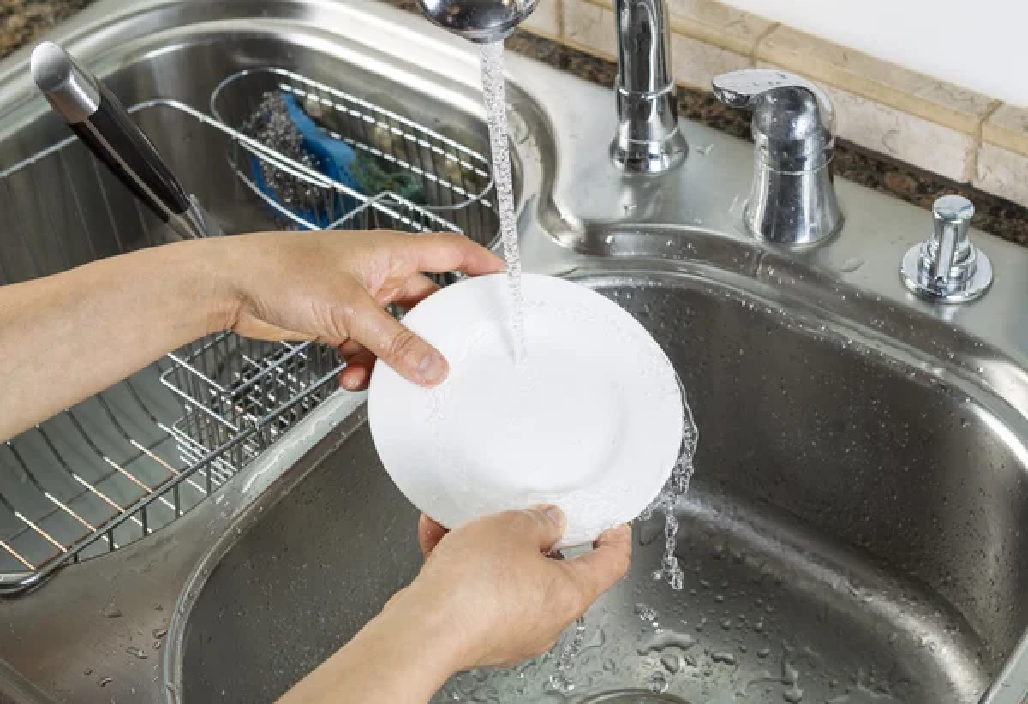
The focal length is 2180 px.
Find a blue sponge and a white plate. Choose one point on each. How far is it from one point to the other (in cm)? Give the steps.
Blue sponge: at (326, 163), depth ≈ 146.3 cm
White plate: at (530, 408), depth ≈ 118.9 cm
Offset across the image ≈ 20.7 cm
Depth offset = 146.3 − 118.9 = 27.4 cm
Distance = √(offset across the image² + depth offset²) = √(20.7² + 27.4²) = 34.3 cm
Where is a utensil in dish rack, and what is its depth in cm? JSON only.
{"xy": [117, 139], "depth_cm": 124.1}
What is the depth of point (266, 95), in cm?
148.7
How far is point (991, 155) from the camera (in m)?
1.266
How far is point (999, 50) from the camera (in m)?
1.261
